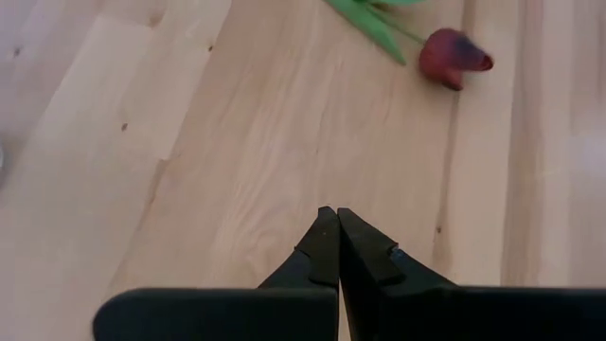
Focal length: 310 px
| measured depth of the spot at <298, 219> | 20.4 cm |
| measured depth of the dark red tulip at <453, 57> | 21.4 cm |
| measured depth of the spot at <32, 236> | 19.1 cm |
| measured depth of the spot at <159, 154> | 21.0 cm |
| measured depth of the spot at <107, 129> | 21.2 cm |
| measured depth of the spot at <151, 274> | 18.9 cm |
